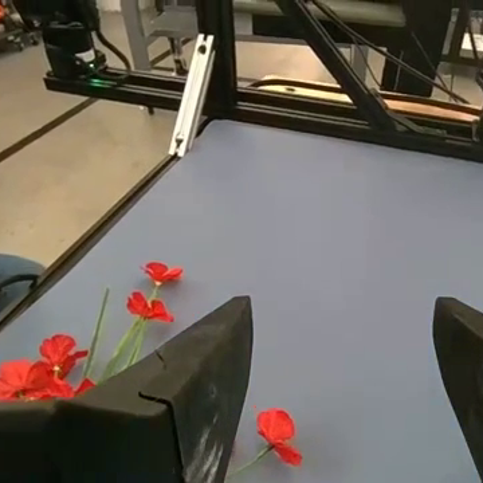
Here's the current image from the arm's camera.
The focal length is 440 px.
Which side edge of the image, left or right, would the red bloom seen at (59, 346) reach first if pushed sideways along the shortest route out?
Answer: left
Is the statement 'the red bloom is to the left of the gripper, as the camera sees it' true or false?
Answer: true
